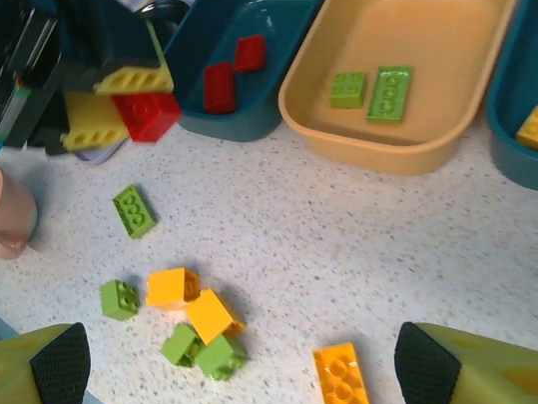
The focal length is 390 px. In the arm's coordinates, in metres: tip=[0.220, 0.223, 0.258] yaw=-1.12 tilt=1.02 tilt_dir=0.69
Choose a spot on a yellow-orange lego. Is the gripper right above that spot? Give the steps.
Yellow-orange lego: at (346, 401)
Spot straight below the gripper: (358, 392)
Error right in the image: about -0.009 m
Error up in the image: about -0.005 m
Image right, in the arm's axes = (cos(yaw), sin(yaw)) = (cos(-1.12), sin(-1.12)) = (0.436, -0.900)
Image up, in the arm's axes = (-sin(yaw), cos(yaw)) = (0.900, 0.436)
Move = error right * image right + error up * image up = -0.009 * (0.436, -0.900) + (-0.005) * (0.900, 0.436) = (-0.008, 0.006) m
Target = tip + move = (0.220, 0.223) + (-0.008, 0.006) = (0.212, 0.229) m
Distance to move = sqrt((-0.008)^2 + 0.006^2) = 0.010 m
Lined up (within 0.02 m)? 0.010 < 0.02, so yes
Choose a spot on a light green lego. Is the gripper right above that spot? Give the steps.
Light green lego: at (386, 109)
Spot straight below the gripper: (358, 392)
Error right in the image: about 0.064 m
Error up in the image: about 0.244 m
Image right, in the arm's axes = (cos(yaw), sin(yaw)) = (cos(-1.12), sin(-1.12)) = (0.436, -0.900)
Image up, in the arm's axes = (-sin(yaw), cos(yaw)) = (0.900, 0.436)
Move = error right * image right + error up * image up = 0.064 * (0.436, -0.900) + 0.244 * (0.900, 0.436) = (0.248, 0.049) m
Target = tip + move = (0.220, 0.223) + (0.248, 0.049) = (0.468, 0.272) m
Distance to move = sqrt(0.248^2 + 0.049^2) = 0.253 m
Lined up (within 0.02 m)? 0.253 >= 0.02, so no
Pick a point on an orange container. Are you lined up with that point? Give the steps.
Orange container: at (430, 13)
Spot straight below the gripper: (358, 392)
Error right in the image: about 0.130 m
Error up in the image: about 0.361 m
Image right, in the arm's axes = (cos(yaw), sin(yaw)) = (cos(-1.12), sin(-1.12)) = (0.436, -0.900)
Image up, in the arm's axes = (-sin(yaw), cos(yaw)) = (0.900, 0.436)
Move = error right * image right + error up * image up = 0.130 * (0.436, -0.900) + 0.361 * (0.900, 0.436) = (0.382, 0.040) m
Target = tip + move = (0.220, 0.223) + (0.382, 0.040) = (0.602, 0.263) m
Distance to move = sqrt(0.382^2 + 0.040^2) = 0.384 m
Lined up (within 0.02 m)? 0.384 >= 0.02, so no
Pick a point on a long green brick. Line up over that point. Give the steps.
Long green brick: at (133, 211)
Spot straight below the gripper: (358, 392)
Error right in the image: about -0.224 m
Error up in the image: about 0.193 m
Image right, in the arm's axes = (cos(yaw), sin(yaw)) = (cos(-1.12), sin(-1.12)) = (0.436, -0.900)
Image up, in the arm's axes = (-sin(yaw), cos(yaw)) = (0.900, 0.436)
Move = error right * image right + error up * image up = -0.224 * (0.436, -0.900) + 0.193 * (0.900, 0.436) = (0.076, 0.286) m
Target = tip + move = (0.220, 0.223) + (0.076, 0.286) = (0.296, 0.509) m
Distance to move = sqrt(0.076^2 + 0.286^2) = 0.296 m
Already lined up (within 0.02 m)? 0.296 >= 0.02, so no
